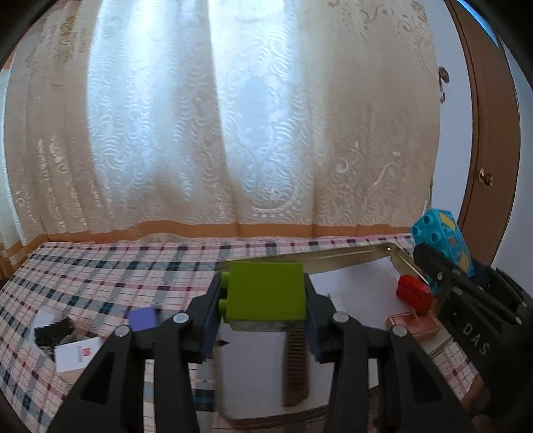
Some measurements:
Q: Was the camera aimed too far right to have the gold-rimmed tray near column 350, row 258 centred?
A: No
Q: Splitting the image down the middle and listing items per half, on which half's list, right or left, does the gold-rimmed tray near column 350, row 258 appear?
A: Right
